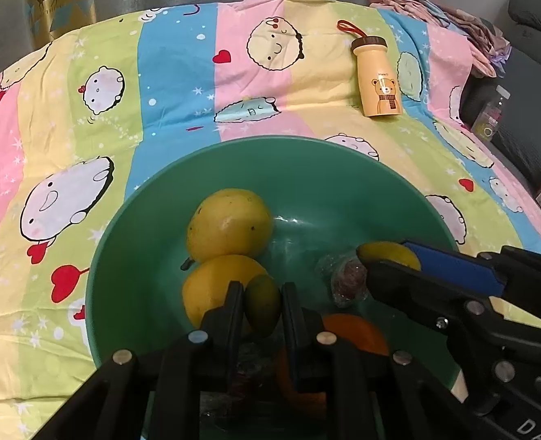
Query: Who is nearer to the camera, pixel (x=290, y=338) or pixel (x=330, y=116)? Reply in plain English.
Result: Depth-wise, of pixel (x=290, y=338) and pixel (x=330, y=116), the nearer is pixel (x=290, y=338).
Query: Give a pixel on a yellow bear bottle, and its distance along the optical axis in inches.
Result: (x=377, y=76), 12.6 inches
Query: Can you see a green bowl? Reply YES or NO.
Result: YES
